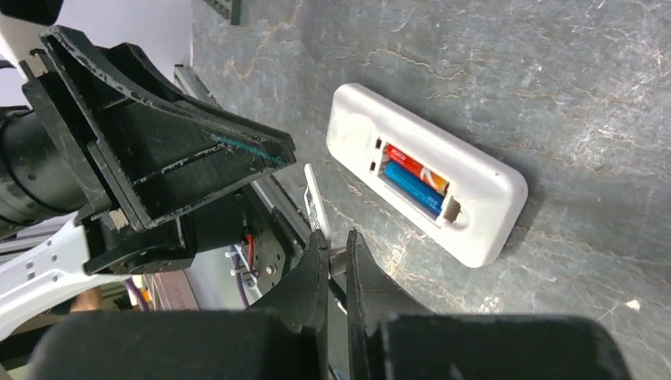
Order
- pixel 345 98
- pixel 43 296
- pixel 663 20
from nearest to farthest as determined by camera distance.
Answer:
pixel 663 20 < pixel 345 98 < pixel 43 296

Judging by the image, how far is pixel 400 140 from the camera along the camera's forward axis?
194 millimetres

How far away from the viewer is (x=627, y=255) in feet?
0.442

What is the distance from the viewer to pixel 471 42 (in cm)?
17.3

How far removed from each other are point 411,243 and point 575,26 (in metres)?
0.134

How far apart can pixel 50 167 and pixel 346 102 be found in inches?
6.40

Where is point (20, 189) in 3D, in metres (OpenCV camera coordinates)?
(-0.165, 0.000, 0.203)

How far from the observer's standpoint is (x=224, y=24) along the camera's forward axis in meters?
0.412

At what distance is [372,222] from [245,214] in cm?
19.4

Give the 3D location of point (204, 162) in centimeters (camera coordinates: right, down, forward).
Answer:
(-7.0, -1.5, 20.8)

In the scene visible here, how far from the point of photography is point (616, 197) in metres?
0.135

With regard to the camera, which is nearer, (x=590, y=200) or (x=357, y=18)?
(x=590, y=200)

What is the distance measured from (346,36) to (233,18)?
0.180 m

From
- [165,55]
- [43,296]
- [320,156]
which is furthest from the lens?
[165,55]

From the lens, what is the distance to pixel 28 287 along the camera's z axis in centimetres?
34.7

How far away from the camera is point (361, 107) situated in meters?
0.218

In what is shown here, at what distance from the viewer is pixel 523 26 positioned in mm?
153

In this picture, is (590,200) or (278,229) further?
(278,229)

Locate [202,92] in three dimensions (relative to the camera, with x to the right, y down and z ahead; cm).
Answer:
(-18.4, -13.4, 53.8)

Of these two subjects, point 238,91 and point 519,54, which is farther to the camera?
point 238,91

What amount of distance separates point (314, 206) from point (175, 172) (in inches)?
3.46

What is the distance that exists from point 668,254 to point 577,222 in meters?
0.030

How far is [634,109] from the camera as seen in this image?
0.127 meters
